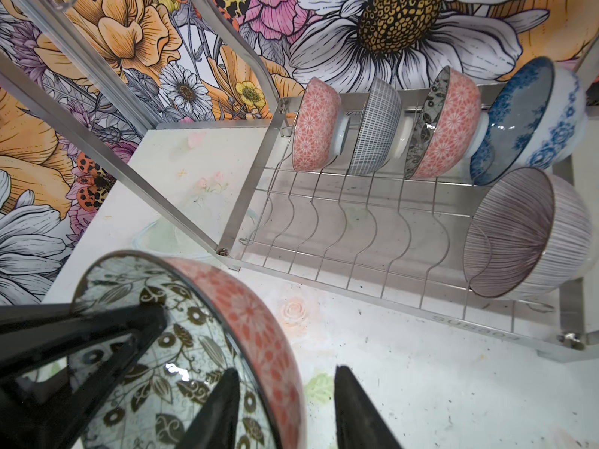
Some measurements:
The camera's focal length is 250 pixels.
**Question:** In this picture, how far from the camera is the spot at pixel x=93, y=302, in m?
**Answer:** 0.101m

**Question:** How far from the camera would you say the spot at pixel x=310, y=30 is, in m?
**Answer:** 0.396m

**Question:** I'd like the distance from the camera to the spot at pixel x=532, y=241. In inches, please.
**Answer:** 10.0in

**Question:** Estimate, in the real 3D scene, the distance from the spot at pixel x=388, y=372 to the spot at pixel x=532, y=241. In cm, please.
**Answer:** 18.9cm

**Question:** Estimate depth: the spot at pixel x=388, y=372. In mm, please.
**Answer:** 279mm

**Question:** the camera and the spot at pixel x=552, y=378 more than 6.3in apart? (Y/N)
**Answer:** Y

